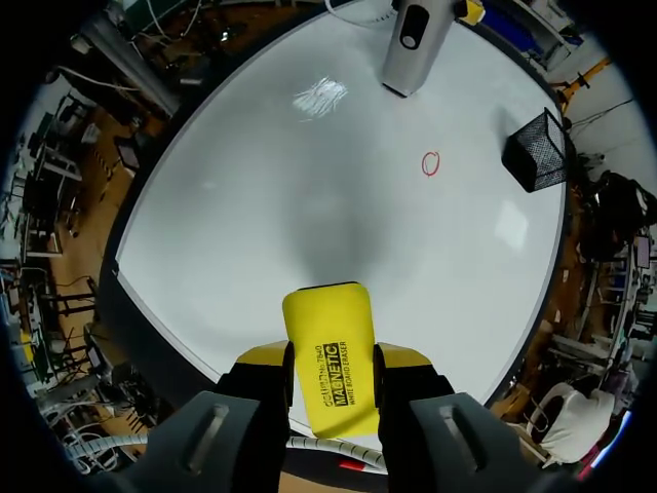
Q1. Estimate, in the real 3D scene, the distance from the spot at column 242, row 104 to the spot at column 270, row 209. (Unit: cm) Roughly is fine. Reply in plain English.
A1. About 16 cm apart.

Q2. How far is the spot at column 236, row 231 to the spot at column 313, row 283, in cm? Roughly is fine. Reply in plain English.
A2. I get 10 cm.

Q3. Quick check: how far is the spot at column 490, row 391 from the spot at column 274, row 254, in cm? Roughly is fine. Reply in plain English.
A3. Close to 35 cm.

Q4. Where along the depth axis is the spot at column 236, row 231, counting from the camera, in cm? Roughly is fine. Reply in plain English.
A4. 21 cm from the camera.

